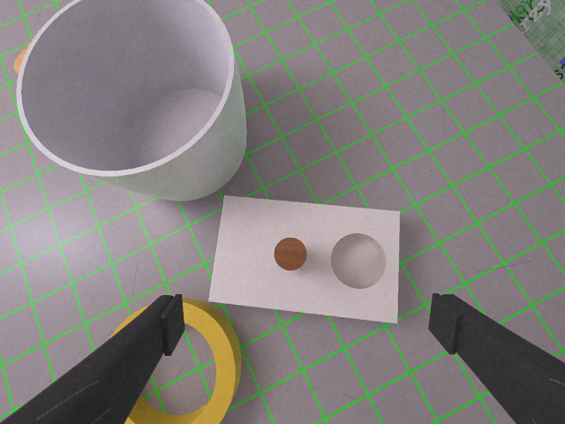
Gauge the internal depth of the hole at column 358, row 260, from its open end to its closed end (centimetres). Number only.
1.7
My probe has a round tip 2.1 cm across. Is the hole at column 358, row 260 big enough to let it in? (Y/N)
Y
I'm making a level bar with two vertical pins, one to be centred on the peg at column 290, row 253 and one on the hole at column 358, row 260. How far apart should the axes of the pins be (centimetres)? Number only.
5.2
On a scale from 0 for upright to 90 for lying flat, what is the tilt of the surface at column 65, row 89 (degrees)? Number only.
4
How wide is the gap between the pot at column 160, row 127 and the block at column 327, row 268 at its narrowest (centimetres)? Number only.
1.3
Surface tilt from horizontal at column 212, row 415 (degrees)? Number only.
0
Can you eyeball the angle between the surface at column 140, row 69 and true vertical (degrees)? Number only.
7
